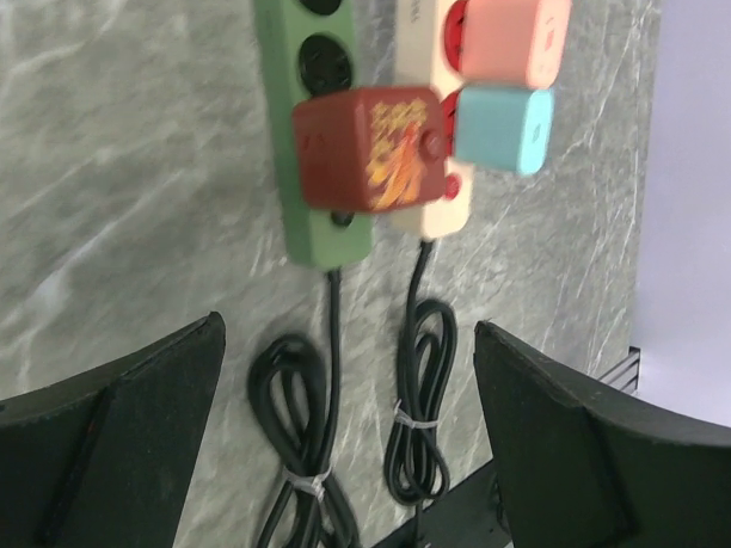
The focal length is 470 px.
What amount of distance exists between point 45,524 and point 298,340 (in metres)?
0.208

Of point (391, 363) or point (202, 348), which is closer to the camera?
point (202, 348)

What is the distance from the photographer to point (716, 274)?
636mm

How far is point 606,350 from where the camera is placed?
65.6cm

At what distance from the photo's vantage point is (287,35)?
23.6cm

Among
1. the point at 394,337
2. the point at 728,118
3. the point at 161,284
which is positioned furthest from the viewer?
the point at 728,118

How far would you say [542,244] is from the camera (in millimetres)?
492

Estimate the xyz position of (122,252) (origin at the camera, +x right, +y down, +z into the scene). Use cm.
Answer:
(-11.9, -1.1, 22.8)

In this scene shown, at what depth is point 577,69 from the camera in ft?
1.589

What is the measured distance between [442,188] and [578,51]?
355mm

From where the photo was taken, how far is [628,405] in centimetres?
8.5

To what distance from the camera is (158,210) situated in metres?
0.237

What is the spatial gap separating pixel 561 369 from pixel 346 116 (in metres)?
0.144

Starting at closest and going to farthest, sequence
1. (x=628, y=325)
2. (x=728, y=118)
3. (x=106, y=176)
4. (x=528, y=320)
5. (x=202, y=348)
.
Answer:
(x=202, y=348) < (x=106, y=176) < (x=528, y=320) < (x=728, y=118) < (x=628, y=325)

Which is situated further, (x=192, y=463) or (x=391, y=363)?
(x=391, y=363)

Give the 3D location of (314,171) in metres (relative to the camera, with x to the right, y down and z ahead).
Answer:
(-0.026, -0.052, 0.238)

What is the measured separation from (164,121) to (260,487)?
0.231 m

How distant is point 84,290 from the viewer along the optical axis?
0.723ft

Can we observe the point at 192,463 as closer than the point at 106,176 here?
Yes

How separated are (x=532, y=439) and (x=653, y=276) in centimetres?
72.0

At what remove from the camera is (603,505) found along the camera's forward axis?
0.222 ft

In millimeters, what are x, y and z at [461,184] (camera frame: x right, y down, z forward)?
(57, -53, 278)

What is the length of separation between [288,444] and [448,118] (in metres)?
0.213
